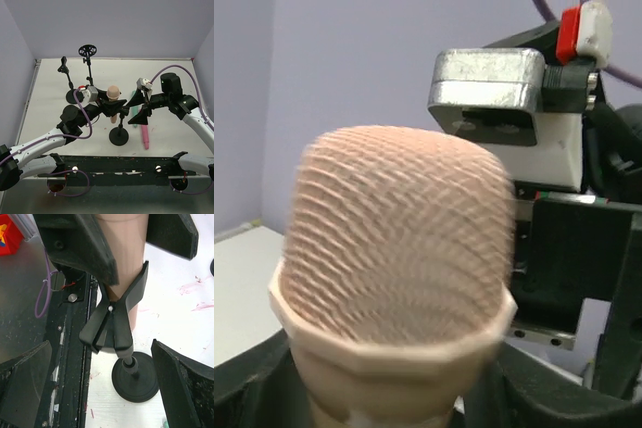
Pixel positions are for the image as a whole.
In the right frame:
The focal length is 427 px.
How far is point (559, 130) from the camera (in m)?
0.165
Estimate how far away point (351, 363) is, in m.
0.076
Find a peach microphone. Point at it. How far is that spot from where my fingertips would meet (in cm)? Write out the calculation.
Where the fingertips would meet: pixel (390, 319), depth ≈ 14.9 cm
Peach microphone: pixel (398, 272), depth ≈ 7.7 cm
Ahead = object depth − fingertip depth = 7.7 − 14.9 = -7.2 cm
Right of the fingertips ≈ 0.4 cm
Down from the fingertips ≈ -1.8 cm
Total distance = √(ahead² + right² + down²) = √((-7.2)² + 0.4² + (-1.8)²) = 7.4 cm
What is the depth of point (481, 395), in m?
0.090
